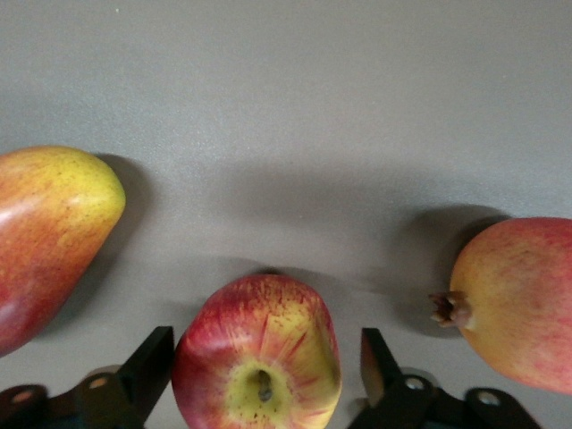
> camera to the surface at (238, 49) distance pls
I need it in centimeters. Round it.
18 cm
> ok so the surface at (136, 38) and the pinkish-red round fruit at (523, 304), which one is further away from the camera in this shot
the surface at (136, 38)
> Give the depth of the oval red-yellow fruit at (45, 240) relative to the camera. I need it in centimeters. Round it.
14 cm
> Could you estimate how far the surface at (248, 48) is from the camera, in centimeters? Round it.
18 cm
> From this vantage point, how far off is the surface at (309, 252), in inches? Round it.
7 in
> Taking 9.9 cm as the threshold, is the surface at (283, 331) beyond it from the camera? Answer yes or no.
yes
